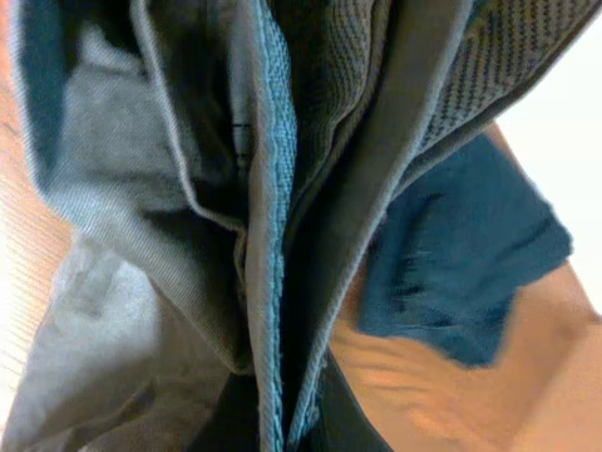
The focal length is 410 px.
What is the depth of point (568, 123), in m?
0.43
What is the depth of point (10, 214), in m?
0.29
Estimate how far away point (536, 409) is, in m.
0.68
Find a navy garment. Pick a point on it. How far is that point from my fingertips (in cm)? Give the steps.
Where the fingertips would meet: pixel (282, 373), depth: about 9.5 cm
Navy garment: pixel (472, 239), depth: about 43.7 cm
Ahead = object depth - fingertip depth = 43.7 - 9.5 = 34.2 cm
Right of the fingertips: about 20.4 cm
Down from the fingertips: about -1.9 cm
Distance = sqrt(ahead^2 + right^2 + down^2) = sqrt(34.2^2 + 20.4^2 + (-1.9)^2) = 39.9 cm
